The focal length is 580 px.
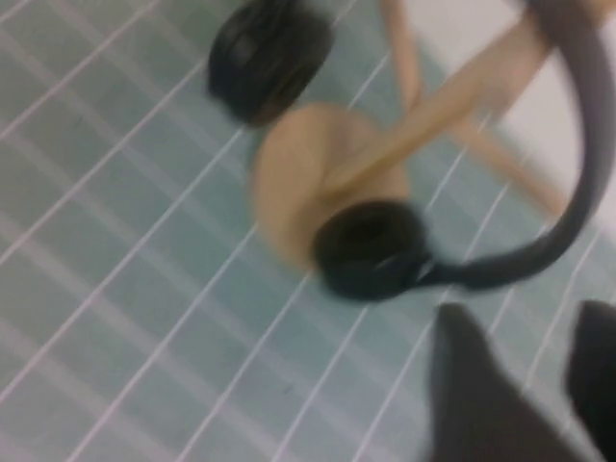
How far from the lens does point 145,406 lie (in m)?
0.306

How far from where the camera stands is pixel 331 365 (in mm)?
362

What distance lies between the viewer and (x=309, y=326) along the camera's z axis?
1.185 feet

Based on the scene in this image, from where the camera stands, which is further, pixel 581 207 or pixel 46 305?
pixel 46 305

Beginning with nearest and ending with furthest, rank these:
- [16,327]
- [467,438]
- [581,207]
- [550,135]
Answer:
[467,438] → [581,207] → [16,327] → [550,135]

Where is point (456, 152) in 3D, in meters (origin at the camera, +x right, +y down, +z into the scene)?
(0.124, -0.067, 0.461)

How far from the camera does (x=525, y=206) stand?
0.481 m

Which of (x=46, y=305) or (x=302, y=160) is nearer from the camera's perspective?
(x=46, y=305)

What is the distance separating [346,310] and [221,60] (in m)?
0.172

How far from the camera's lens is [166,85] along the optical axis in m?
0.358

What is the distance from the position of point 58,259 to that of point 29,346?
4.6cm

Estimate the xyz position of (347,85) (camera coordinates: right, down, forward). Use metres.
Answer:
(0.035, -0.112, 0.426)

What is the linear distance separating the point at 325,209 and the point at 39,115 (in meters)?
0.175

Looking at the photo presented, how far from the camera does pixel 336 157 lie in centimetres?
39.1

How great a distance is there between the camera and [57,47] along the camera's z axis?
33.4 cm

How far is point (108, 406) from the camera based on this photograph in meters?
0.297

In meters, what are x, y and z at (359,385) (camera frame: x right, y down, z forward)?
(0.037, 0.093, 0.367)

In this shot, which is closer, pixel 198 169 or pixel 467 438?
pixel 467 438

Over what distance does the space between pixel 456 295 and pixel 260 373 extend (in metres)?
0.165

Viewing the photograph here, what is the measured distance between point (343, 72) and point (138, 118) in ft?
0.524

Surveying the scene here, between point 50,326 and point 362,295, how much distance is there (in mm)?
164

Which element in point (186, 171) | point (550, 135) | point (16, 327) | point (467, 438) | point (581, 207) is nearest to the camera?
point (467, 438)

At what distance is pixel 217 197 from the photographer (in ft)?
1.165
